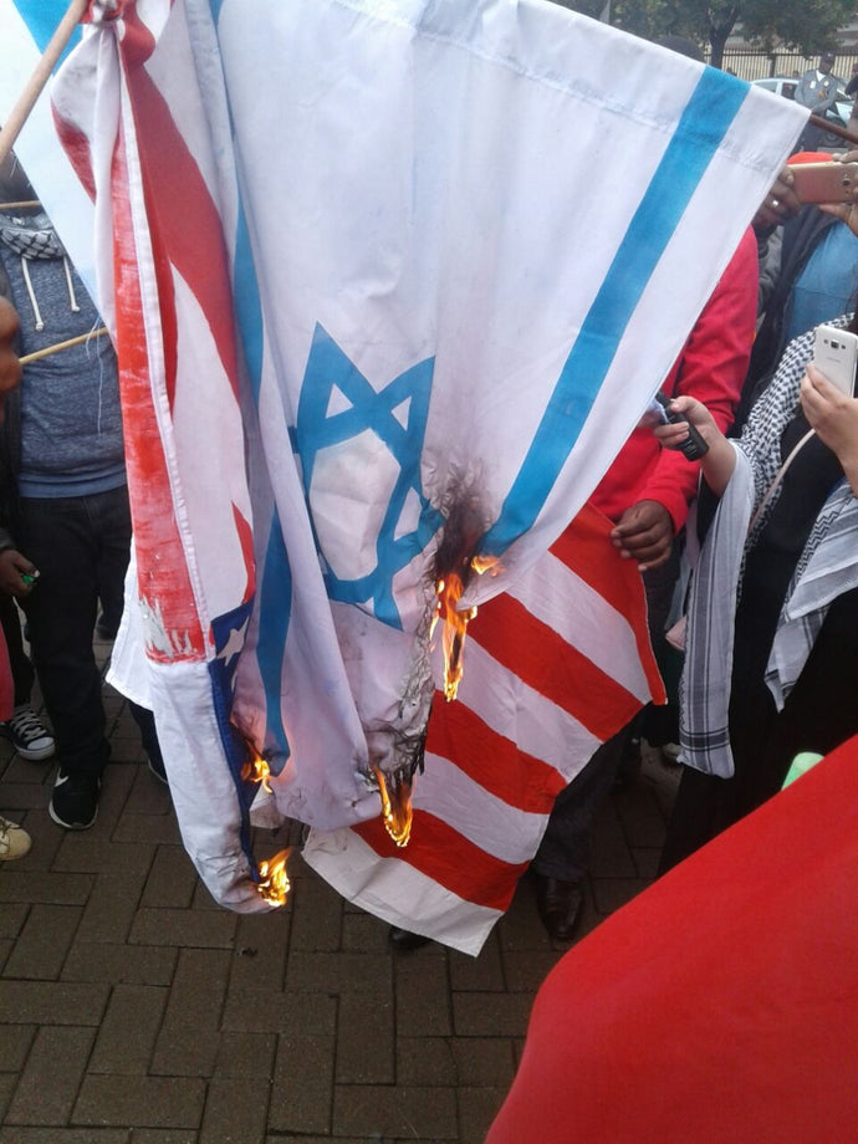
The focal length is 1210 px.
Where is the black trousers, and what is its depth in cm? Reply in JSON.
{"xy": [604, 760], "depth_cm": 255.6}
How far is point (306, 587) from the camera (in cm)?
176.1
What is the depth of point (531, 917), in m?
2.73
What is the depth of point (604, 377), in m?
1.72
